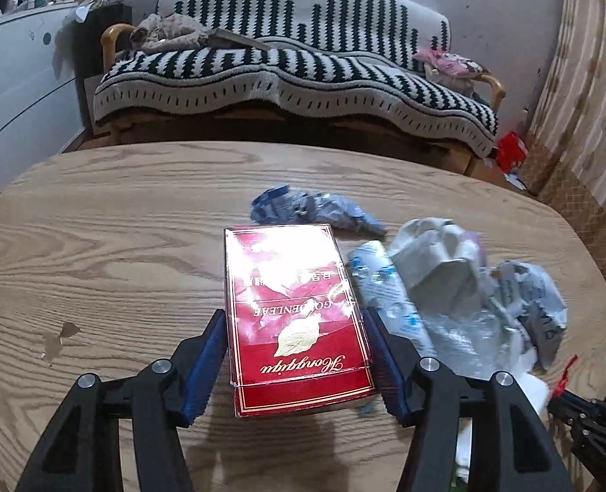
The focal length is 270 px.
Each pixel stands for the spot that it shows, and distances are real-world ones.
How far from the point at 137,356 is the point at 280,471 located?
115 mm

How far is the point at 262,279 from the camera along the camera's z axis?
112 millimetres

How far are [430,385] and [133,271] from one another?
21.0 centimetres

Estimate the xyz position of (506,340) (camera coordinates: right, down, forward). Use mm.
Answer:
(145, 67, 142)

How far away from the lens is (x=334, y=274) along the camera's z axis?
119 mm

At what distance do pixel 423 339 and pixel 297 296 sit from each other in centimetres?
9.2

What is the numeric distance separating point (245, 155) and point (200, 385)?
29.5cm

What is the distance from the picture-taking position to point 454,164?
152.7 centimetres

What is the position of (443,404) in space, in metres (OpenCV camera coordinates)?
(0.038, 0.043, 0.056)

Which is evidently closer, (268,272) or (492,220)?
(268,272)

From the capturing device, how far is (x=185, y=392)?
64 millimetres

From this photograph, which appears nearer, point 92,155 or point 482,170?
point 92,155

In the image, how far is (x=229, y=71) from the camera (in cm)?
68.7

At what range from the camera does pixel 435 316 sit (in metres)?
0.16

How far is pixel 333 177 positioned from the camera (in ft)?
1.02

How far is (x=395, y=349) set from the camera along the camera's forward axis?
0.09 m

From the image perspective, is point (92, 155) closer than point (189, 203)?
No

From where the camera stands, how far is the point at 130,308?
0.535 feet

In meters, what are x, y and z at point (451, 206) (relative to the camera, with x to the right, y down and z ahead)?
(0.199, -0.052, 0.319)

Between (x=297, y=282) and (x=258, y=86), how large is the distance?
2.642ft

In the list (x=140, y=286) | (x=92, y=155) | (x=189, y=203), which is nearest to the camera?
(x=140, y=286)

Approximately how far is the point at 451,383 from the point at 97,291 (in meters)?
0.23

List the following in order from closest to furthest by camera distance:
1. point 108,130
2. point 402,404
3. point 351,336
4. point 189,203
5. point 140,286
point 402,404
point 351,336
point 140,286
point 189,203
point 108,130
